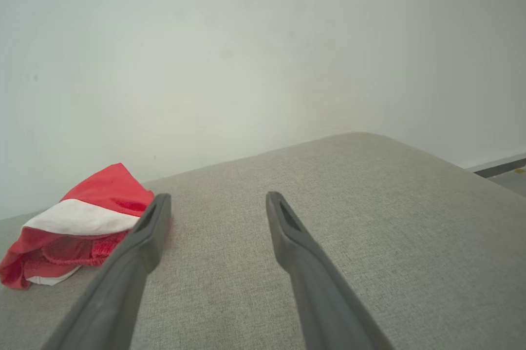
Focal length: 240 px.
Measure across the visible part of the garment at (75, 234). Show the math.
Physical size ≈ 18.8 cm
Opposite edges: (6, 285), (142, 186)
Size in pixels = √((142 - 6)² + (285 - 186)²) = 168 px
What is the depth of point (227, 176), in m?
0.398
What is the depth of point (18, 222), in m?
0.436
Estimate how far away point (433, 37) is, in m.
0.548
